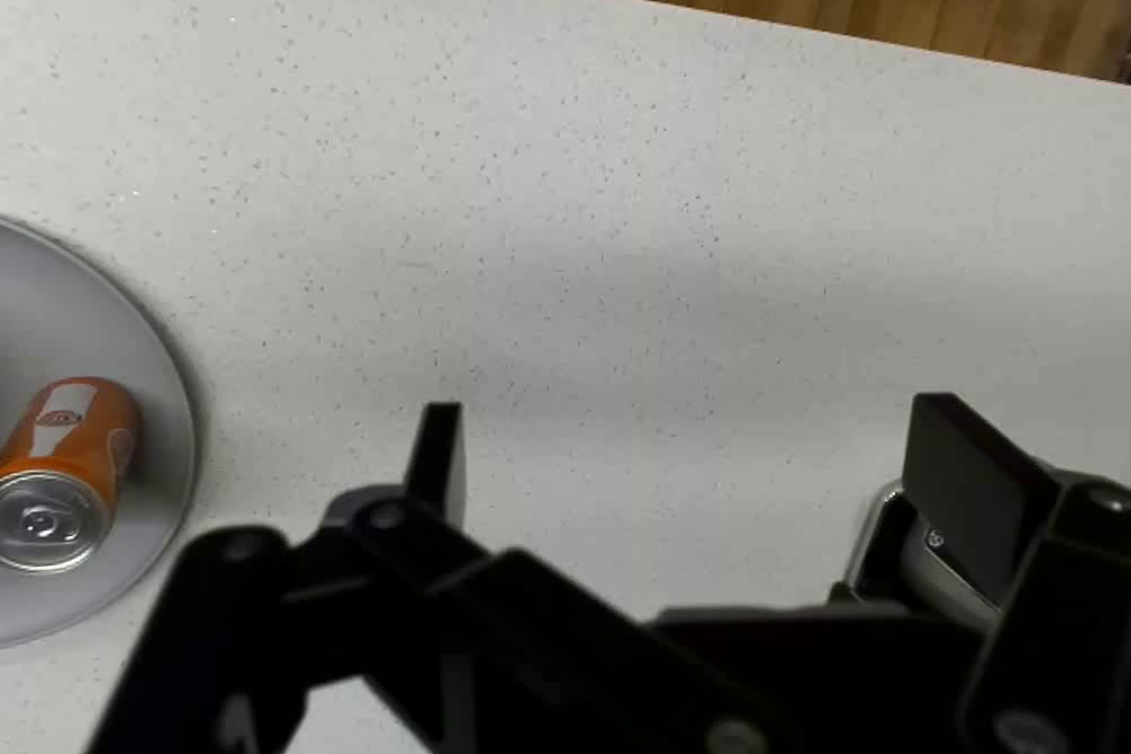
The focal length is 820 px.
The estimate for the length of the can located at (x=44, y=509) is 10.6 cm.
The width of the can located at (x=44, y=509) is 6.1 cm.
